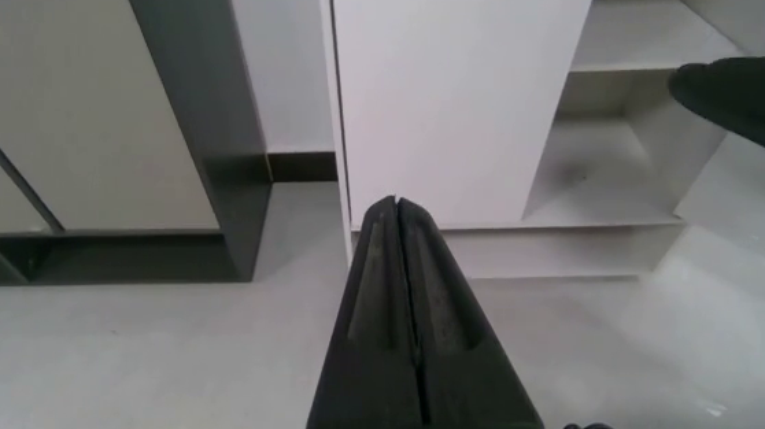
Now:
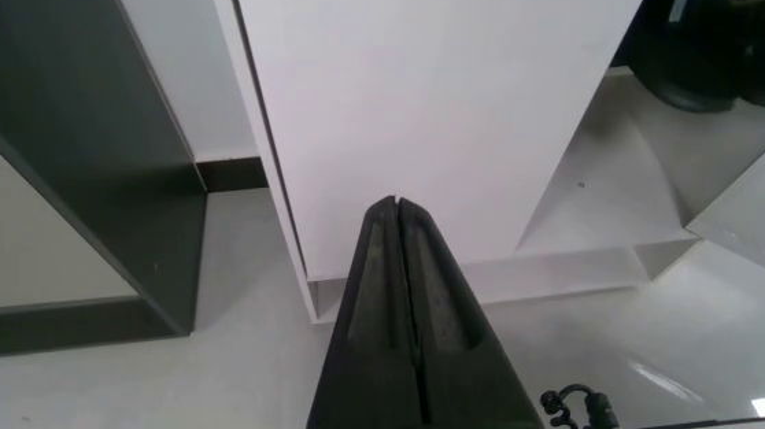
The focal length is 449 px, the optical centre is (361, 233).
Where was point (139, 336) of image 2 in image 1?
[208, 280]
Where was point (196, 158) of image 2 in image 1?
[268, 149]
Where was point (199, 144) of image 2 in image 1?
[272, 138]
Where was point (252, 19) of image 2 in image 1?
[336, 2]
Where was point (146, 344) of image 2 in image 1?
[212, 289]
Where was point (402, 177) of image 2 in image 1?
[429, 134]
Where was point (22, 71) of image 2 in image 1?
[178, 44]
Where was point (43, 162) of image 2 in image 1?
[181, 103]
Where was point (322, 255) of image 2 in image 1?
[364, 206]
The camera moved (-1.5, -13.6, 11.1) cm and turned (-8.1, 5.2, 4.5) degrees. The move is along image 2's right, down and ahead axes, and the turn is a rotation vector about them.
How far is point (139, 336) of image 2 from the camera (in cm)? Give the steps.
Same point in image 1: (208, 280)
Lens distortion: small
Without the rotation = (208, 280) rotated by (8.1, -5.2, -4.5) degrees = (164, 231)
Parallax in y = 231 - 336 = -105 px
Pixels from centre = 231 - 233 = -2 px
Depth = (focal length · move down - pixels from centre · move ahead) / parallax = (449 · (-13.6) - (-2) · 11.1) / (-105) = (-6106.4 - (-22.2)) / (-105) = -6084.2 / (-105) = 57.9 cm
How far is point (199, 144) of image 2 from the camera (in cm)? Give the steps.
Same point in image 1: (272, 138)
Lens distortion: small
Without the rotation = (272, 138) rotated by (8.1, -5.2, -4.5) degrees = (214, 76)
Parallax in y = 76 - 144 = -68 px
Pixels from centre = 76 - 233 = -157 px
Depth = (focal length · move down - pixels from centre · move ahead) / parallax = (449 · (-13.6) - (-157) · 11.1) / (-68) = (-6106.4 - (-1742.7)) / (-68) = -4363.7 / (-68) = 64.2 cm
